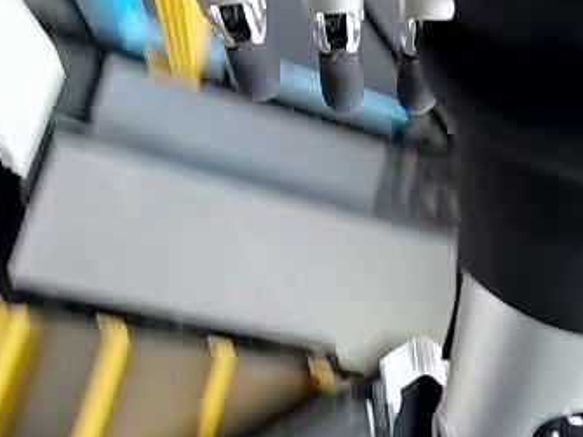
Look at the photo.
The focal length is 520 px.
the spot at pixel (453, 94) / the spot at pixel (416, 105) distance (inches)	4.2
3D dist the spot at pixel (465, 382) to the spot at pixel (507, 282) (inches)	1.0
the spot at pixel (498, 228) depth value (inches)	2.4
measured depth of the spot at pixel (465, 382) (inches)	3.1
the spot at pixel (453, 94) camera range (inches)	2.4
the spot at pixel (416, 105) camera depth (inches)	6.4
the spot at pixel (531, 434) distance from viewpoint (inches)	2.9
